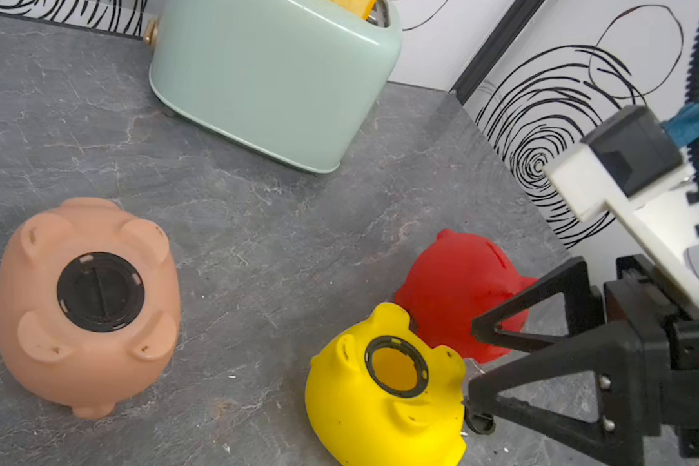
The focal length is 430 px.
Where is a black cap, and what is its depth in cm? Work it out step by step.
Pixel: (100, 292)
Edges: (100, 252), (100, 332)
Span in pixels = 332 - 252 = 80 px
Physical span ≈ 4.3 cm
Distance = focal length · physical span / span in pixels = 430 · 4.3 / 80 = 23.1 cm
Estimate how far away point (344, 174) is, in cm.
54.9
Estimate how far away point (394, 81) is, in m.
0.794
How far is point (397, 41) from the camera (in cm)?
40.8
